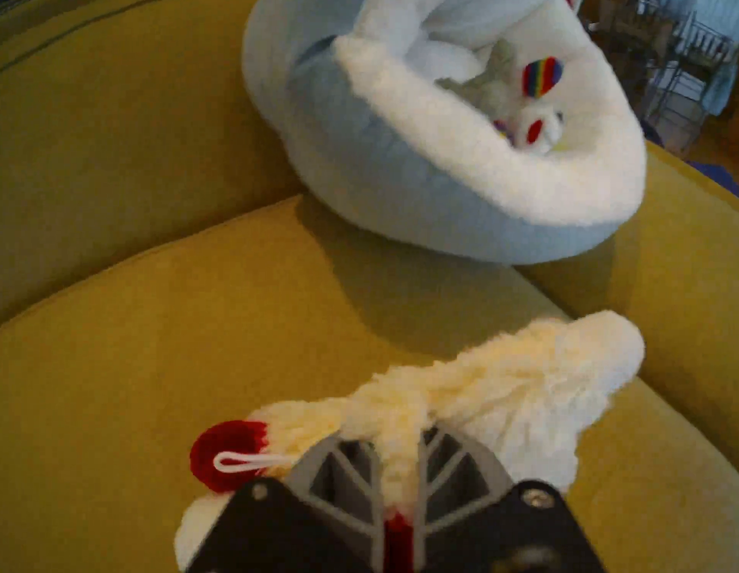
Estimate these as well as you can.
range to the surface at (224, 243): 14.6 inches
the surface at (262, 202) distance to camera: 17.4 inches
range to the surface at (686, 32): 90.3 inches
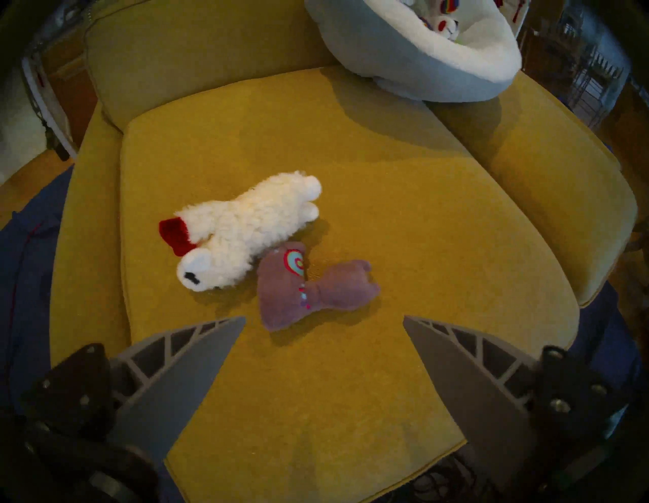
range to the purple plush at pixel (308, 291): 8.7 inches
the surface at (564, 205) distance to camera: 14.3 inches
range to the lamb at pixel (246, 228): 8.7 inches
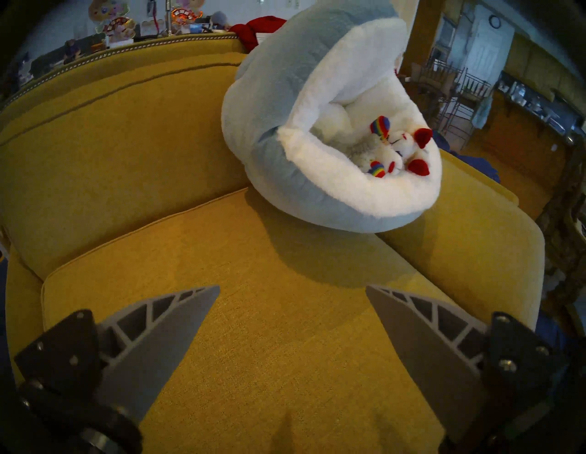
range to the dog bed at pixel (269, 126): 8.6 inches
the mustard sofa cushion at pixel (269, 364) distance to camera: 9.5 inches
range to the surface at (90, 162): 12.3 inches
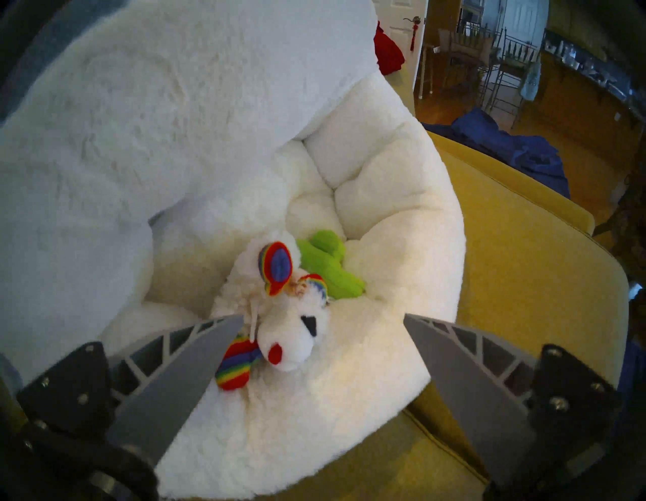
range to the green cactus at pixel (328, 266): 9.3 inches
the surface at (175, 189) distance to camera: 4.7 inches
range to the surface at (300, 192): 13.4 inches
